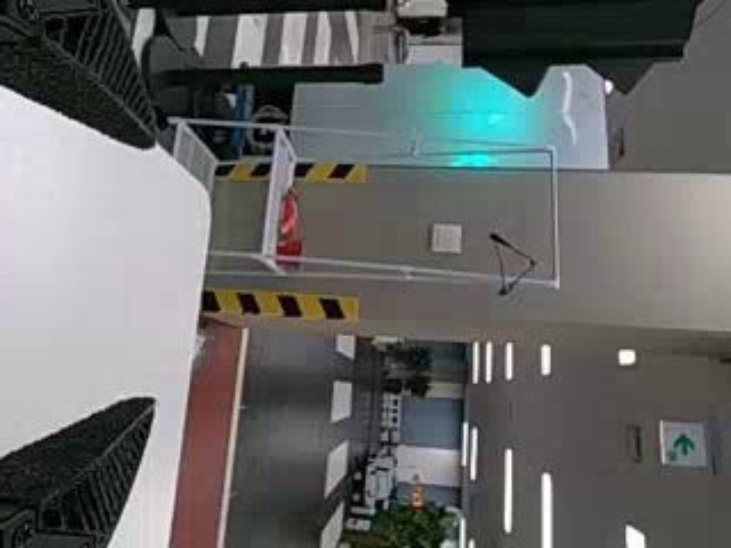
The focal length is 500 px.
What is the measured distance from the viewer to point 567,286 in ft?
6.784

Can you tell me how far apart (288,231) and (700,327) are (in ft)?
5.505

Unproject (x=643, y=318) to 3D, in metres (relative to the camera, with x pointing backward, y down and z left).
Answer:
(-2.003, 0.179, -1.111)

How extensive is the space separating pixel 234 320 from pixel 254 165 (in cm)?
80.1

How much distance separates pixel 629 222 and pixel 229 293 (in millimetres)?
1752

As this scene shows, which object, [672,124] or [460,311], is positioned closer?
[460,311]

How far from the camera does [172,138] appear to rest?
2.010 m

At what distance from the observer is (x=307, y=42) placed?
13.559 feet

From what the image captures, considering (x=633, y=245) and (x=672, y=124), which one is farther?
(x=672, y=124)

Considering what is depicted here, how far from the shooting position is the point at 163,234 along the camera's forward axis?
0.475m

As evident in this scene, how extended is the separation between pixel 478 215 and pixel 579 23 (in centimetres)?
82.6

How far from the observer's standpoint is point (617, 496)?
393.2 cm

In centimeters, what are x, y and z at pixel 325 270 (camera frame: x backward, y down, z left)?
(-217.0, -1.5, 17.7)

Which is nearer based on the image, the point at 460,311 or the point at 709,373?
the point at 460,311

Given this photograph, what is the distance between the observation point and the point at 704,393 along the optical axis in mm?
2850

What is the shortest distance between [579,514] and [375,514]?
4.846m

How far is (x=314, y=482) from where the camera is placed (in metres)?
5.497

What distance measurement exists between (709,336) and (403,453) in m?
10.265

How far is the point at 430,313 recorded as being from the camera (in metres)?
2.102

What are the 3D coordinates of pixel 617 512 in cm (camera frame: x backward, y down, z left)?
(-391.7, 187.9, -198.1)

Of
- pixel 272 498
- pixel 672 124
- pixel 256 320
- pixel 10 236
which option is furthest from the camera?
pixel 272 498

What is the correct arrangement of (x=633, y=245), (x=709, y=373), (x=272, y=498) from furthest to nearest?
(x=272, y=498) → (x=709, y=373) → (x=633, y=245)

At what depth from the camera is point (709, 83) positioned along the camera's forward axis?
3025 mm
